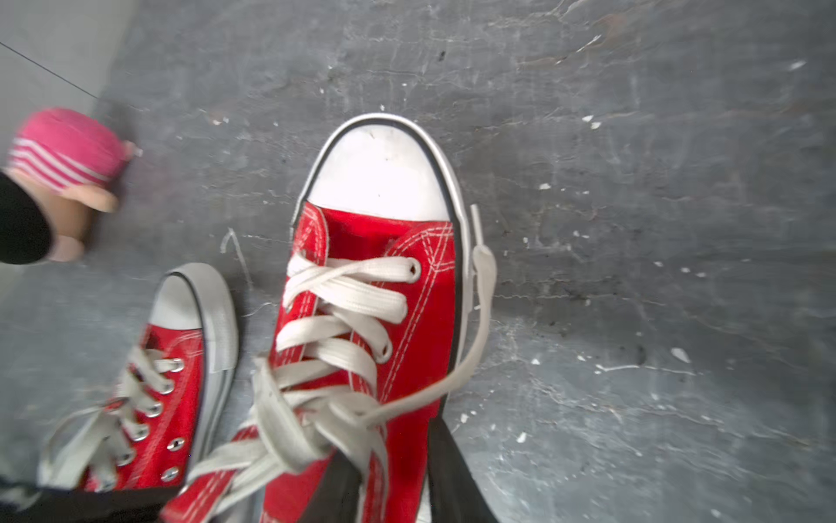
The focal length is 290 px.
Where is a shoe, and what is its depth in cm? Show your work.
Position in the image: (140, 440)
Edge pixels: (122, 373), (211, 437)
Size in pixels = √((211 - 122)² + (437 - 373)²) = 110 px
Physical size ≈ 8.2 cm
Distance from the camera = focal length × physical size / size in pixels = 290 × 8.2 / 110 = 21.6 cm
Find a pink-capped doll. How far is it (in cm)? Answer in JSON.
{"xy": [68, 155], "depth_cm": 32.0}
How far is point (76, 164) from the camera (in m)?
0.325
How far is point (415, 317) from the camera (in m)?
0.122
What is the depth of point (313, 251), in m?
0.128
